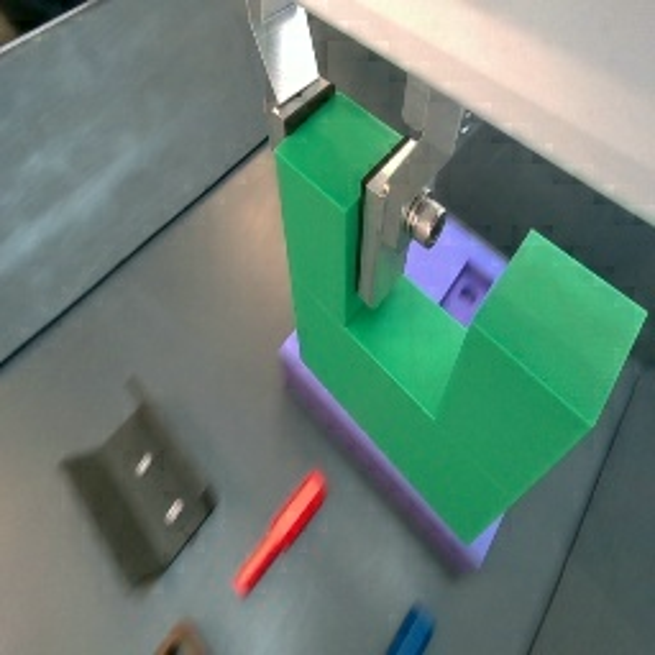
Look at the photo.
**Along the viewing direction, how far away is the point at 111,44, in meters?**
The distance from the camera to the point at 111,44 is 0.492 meters.

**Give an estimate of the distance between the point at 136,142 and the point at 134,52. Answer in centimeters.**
From the point at 136,142 to the point at 134,52 it is 8.5 centimeters.

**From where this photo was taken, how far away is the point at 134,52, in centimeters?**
From where the picture was taken, the point at 134,52 is about 50.6 centimeters away.

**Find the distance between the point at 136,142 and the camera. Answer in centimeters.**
The range from the camera to the point at 136,142 is 51.2 centimeters.

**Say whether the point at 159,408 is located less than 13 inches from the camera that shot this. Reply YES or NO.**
NO

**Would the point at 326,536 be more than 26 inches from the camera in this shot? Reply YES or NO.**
NO

